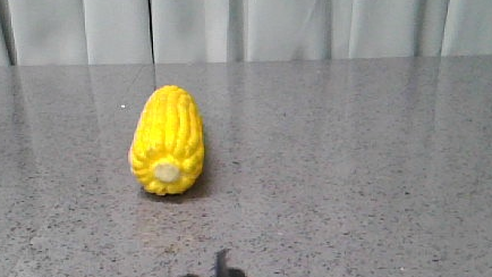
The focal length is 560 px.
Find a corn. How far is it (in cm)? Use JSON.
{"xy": [166, 150], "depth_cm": 36.6}
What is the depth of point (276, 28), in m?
0.752
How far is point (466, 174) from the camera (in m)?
0.404
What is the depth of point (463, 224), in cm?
33.7
